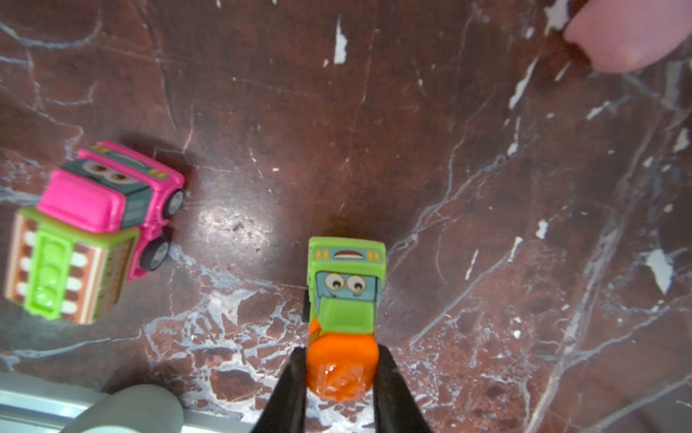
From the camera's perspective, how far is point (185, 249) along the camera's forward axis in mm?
108

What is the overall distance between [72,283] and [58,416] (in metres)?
0.115

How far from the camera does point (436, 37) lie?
92mm

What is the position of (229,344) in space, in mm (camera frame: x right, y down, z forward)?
(-54, 59, 122)

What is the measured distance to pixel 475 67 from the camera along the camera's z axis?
95 mm

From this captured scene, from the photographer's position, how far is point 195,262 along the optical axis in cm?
11.0

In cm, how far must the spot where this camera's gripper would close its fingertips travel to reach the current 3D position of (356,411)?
7.0

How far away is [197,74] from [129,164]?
39 mm

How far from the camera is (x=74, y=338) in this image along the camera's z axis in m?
0.116

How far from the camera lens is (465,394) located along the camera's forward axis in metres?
0.140

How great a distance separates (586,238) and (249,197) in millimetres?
160

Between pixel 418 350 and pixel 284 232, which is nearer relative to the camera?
pixel 284 232

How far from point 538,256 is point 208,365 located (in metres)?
0.173

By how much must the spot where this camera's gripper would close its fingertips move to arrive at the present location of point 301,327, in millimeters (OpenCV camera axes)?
(-17, 1, 27)

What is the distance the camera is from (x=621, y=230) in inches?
4.65

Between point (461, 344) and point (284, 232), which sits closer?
point (284, 232)

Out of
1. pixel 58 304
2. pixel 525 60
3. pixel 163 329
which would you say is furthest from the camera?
pixel 163 329

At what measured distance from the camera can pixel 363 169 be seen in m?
0.103

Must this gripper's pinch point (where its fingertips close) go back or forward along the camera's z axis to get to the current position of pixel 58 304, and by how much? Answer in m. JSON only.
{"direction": "back", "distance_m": 0.020}

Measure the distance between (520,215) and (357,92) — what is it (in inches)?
3.58

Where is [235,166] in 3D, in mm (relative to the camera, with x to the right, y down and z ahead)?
(-41, -20, 100)

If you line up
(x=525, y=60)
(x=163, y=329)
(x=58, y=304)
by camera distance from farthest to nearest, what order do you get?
(x=163, y=329)
(x=525, y=60)
(x=58, y=304)

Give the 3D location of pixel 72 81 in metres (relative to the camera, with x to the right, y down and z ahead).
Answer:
(-0.096, -0.047, 0.088)

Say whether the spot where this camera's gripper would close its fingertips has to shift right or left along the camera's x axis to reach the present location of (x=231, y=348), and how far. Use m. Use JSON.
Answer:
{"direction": "left", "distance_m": 0.051}

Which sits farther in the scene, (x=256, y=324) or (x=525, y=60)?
(x=256, y=324)

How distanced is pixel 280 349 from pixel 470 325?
99 mm

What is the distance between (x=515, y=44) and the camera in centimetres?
9.4
